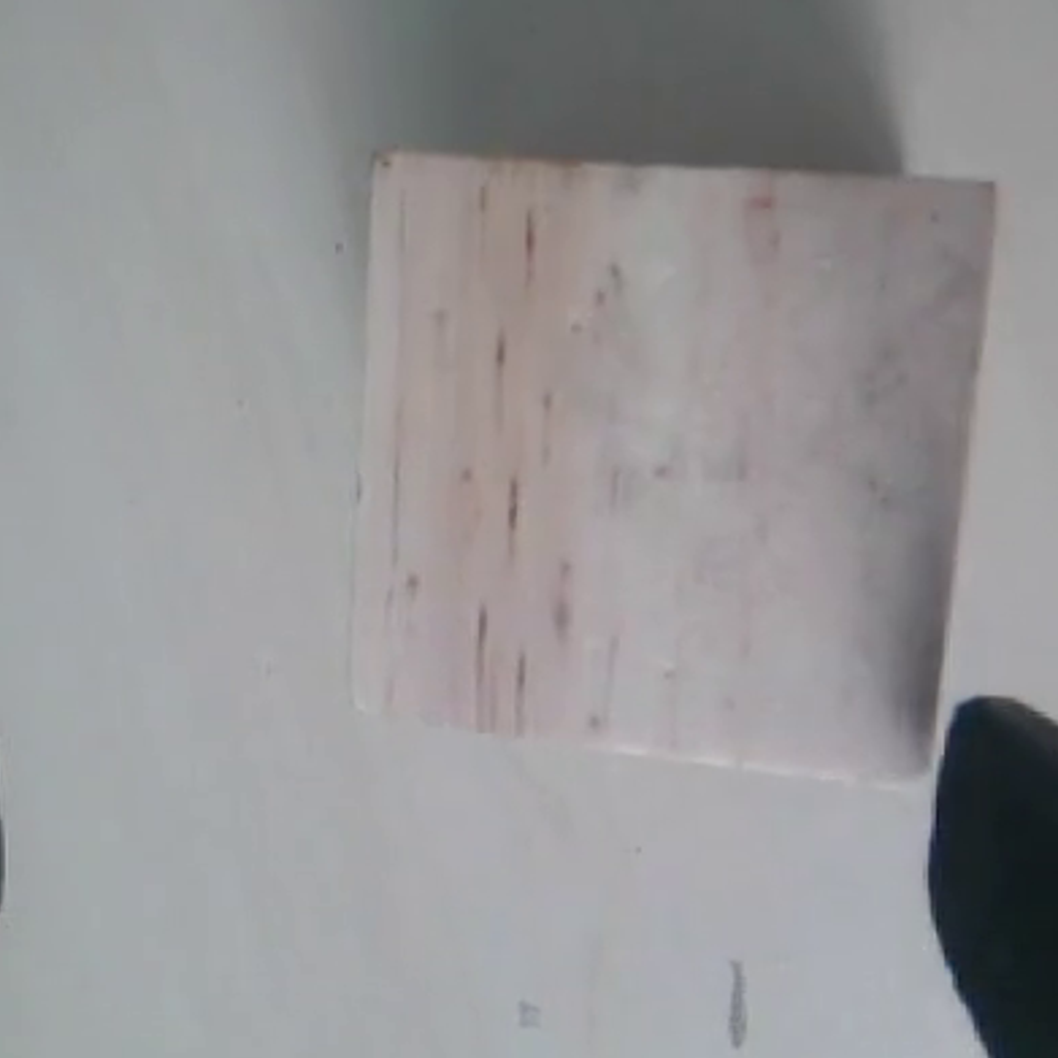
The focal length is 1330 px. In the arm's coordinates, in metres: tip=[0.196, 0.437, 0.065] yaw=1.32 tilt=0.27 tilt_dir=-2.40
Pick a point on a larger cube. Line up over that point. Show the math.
Larger cube: at (672, 461)
Where the gripper would land: (498, 693)
Gap right in the image ~ 0.017 m
Gap up in the image ~ 0.025 m
Image right, in the arm's axes = (cos(yaw), sin(yaw)) = (cos(1.32), sin(1.32)) = (0.248, 0.969)
Image up, in the arm's axes = (-sin(yaw), cos(yaw)) = (-0.969, 0.248)
Move = gap right * image right + gap up * image up = 0.017 * (0.248, 0.969) + 0.025 * (-0.969, 0.248) = (-0.020, 0.023) m
Target = tip + move = (0.196, 0.437) + (-0.020, 0.023) = (0.176, 0.460) m
Distance to move = sqrt((-0.020)**2 + 0.023**2) = 0.030 m
Lined up before the move (within 0.02 m)? 0.030 >= 0.02, so no
